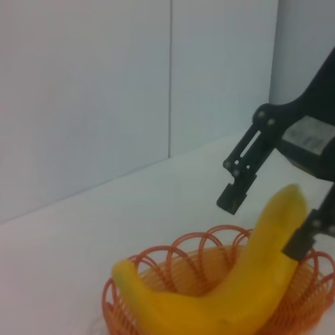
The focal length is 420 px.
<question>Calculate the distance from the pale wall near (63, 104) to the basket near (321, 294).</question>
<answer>0.340 m</answer>
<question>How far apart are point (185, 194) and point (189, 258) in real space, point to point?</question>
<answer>0.200 m</answer>
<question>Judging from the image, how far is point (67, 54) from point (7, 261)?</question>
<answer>0.231 m</answer>
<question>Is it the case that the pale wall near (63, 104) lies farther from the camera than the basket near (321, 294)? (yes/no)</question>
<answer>yes</answer>
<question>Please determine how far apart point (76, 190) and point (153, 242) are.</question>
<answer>0.156 m</answer>
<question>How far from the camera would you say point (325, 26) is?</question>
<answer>0.851 m</answer>
